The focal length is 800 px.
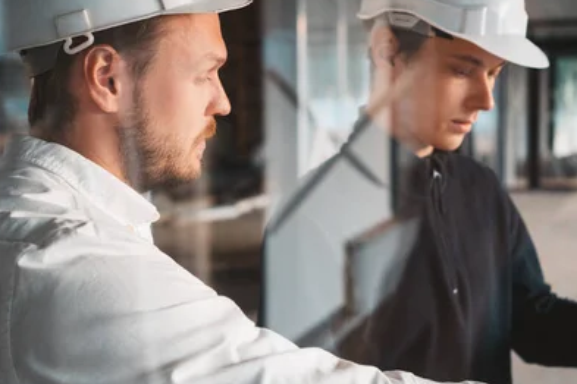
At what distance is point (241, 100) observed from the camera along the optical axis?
692cm

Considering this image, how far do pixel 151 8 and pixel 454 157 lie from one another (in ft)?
1.35

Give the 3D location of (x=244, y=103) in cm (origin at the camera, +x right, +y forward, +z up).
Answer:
(-40, 727, 81)

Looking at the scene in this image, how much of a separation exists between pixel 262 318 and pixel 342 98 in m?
0.48

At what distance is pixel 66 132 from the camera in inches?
33.3

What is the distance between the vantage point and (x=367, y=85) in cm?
112

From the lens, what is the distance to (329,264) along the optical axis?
135cm

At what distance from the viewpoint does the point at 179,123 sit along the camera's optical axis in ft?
2.70

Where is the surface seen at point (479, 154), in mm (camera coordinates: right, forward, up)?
(243, 1004, 48)

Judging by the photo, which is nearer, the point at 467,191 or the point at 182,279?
the point at 182,279

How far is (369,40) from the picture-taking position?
3.50 feet

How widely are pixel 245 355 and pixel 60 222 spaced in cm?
20

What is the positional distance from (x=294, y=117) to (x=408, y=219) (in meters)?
4.65

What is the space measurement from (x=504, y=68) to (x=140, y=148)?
419mm

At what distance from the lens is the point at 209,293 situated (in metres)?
0.70

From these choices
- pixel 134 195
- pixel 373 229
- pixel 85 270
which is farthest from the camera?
pixel 373 229

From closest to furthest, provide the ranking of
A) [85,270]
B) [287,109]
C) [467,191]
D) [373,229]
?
[85,270] < [467,191] < [373,229] < [287,109]

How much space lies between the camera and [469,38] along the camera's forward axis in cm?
88

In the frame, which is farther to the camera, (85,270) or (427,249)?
(427,249)

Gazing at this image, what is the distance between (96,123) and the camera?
841 millimetres

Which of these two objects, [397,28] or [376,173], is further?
[376,173]

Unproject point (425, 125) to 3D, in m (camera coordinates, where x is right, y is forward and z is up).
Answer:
(0.17, 0.97, 0.08)

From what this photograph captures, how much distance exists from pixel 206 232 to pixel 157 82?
6.21 m
